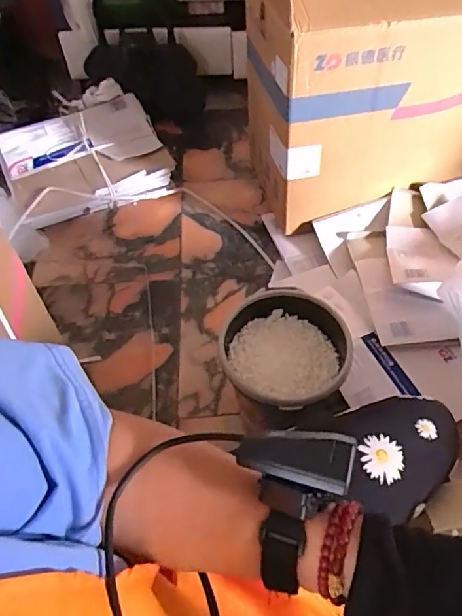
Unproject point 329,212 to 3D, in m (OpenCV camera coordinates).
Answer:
(0.267, -0.261, 1.321)

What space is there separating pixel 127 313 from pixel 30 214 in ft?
1.311

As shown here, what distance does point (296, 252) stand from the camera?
1.361 metres

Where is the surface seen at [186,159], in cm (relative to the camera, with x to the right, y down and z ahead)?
(-13.4, -45.9, 152.5)

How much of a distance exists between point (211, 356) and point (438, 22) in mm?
881

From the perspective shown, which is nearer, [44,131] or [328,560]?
[328,560]

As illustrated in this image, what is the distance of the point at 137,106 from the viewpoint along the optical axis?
1.508 metres

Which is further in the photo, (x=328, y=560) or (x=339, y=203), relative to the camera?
(x=339, y=203)

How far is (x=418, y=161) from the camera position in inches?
49.01

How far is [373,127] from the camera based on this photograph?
1157 millimetres

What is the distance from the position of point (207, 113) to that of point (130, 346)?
905 mm

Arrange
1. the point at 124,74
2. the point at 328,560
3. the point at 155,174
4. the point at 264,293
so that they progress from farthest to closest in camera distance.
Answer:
the point at 124,74
the point at 155,174
the point at 264,293
the point at 328,560

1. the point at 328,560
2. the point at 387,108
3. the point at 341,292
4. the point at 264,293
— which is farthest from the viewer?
the point at 341,292

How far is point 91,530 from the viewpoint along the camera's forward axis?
32.7cm

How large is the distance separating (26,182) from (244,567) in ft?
4.373

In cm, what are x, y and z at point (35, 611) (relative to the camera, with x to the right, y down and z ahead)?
(-8.6, 13.3, 23.9)

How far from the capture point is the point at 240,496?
1.069 ft

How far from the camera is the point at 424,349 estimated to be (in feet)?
3.603

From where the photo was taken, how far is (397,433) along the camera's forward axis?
55.1cm

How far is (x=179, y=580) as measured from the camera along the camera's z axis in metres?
0.395

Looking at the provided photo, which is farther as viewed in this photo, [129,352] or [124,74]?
[124,74]

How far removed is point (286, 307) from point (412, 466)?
500 millimetres

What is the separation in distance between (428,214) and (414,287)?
0.252m
